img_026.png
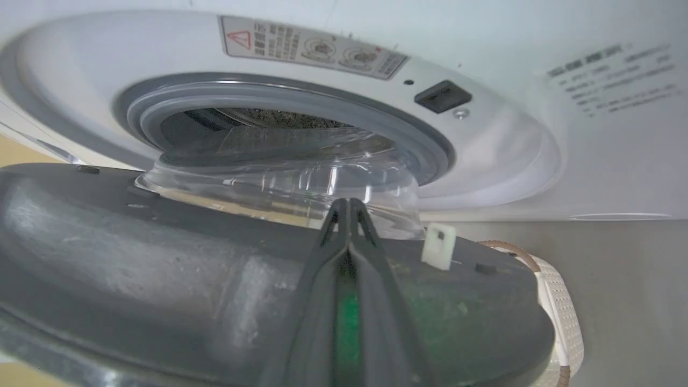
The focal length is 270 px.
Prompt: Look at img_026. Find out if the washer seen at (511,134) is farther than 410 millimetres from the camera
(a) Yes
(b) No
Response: (b) No

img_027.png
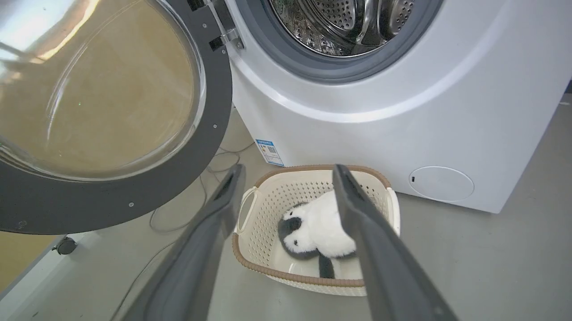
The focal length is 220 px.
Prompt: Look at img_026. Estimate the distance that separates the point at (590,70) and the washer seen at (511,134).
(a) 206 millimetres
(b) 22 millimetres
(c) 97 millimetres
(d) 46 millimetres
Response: (c) 97 millimetres

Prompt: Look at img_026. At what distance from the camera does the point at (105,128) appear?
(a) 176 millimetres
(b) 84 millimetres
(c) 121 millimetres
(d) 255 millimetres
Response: (d) 255 millimetres

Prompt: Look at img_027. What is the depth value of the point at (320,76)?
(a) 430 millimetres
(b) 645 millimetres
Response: (a) 430 millimetres

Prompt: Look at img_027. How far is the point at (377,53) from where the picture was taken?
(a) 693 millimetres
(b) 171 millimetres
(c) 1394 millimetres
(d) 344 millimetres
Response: (d) 344 millimetres

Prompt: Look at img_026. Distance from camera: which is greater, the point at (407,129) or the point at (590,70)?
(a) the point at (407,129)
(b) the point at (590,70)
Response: (a) the point at (407,129)

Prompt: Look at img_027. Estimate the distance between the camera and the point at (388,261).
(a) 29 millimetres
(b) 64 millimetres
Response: (b) 64 millimetres

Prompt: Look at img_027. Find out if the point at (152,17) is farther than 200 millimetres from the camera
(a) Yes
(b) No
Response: (a) Yes

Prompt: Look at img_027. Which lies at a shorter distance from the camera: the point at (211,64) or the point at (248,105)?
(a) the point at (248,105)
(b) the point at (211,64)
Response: (b) the point at (211,64)

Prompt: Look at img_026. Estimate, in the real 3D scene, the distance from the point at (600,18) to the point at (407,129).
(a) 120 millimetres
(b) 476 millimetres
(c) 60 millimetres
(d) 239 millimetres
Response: (a) 120 millimetres

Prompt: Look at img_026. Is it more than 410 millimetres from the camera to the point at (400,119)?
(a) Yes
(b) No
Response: (b) No

